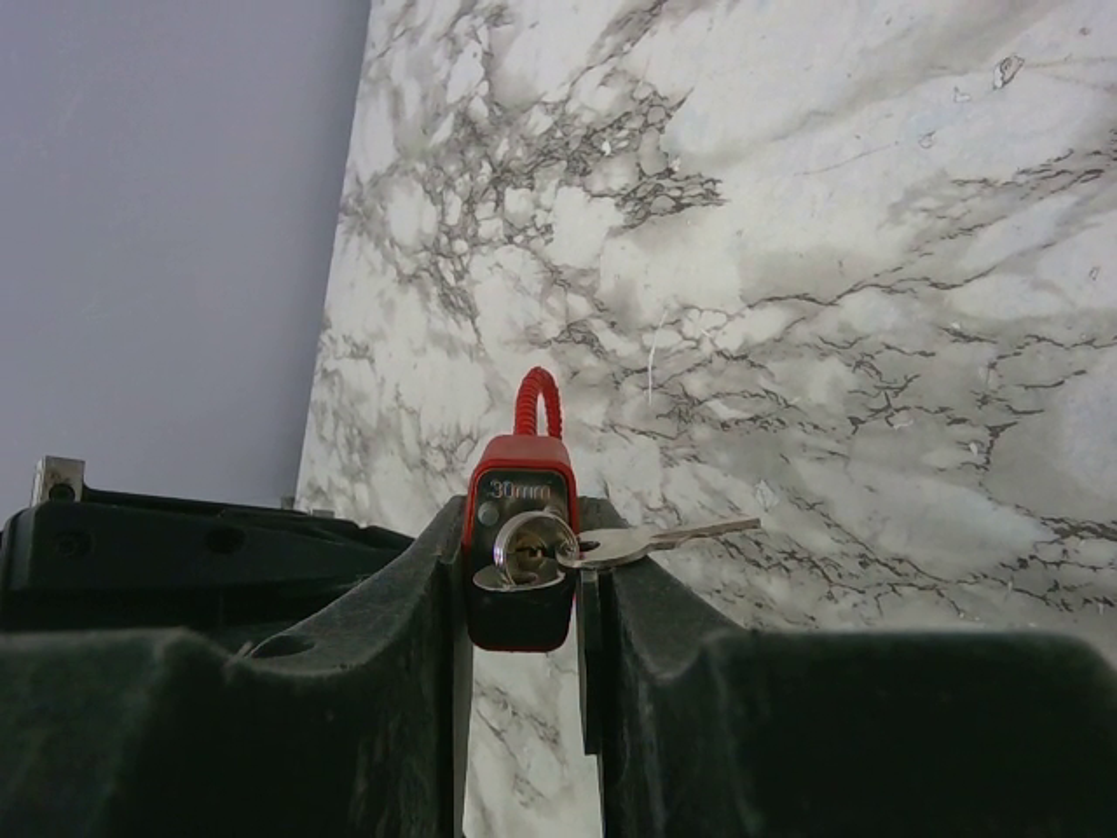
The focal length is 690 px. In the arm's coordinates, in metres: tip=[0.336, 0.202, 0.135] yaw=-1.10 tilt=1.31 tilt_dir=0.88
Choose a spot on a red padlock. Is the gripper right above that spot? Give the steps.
Red padlock: pixel (522, 559)
Spot straight below the gripper: (850, 522)
Error right in the image ≈ 0.027 m (measured parallel to the ground, though from here the point appears left of the landing spot)
Error up in the image ≈ -0.011 m
Image right, in the arm's axes = (cos(yaw), sin(yaw)) = (cos(-1.10), sin(-1.10)) = (0.454, -0.891)
Image up, in the arm's axes = (-sin(yaw), cos(yaw)) = (0.891, 0.454)
Move = error right × image right + error up × image up = 0.027 × (0.454, -0.891) + (-0.011) × (0.891, 0.454) = (0.002, -0.029) m
Goal = tip + move = (0.336, 0.202) + (0.002, -0.029) = (0.338, 0.173) m
Length of the move = √(0.002² + (-0.029)²) = 0.029 m
Lined up (within 0.02 m)? 0.029 ≥ 0.02, so no
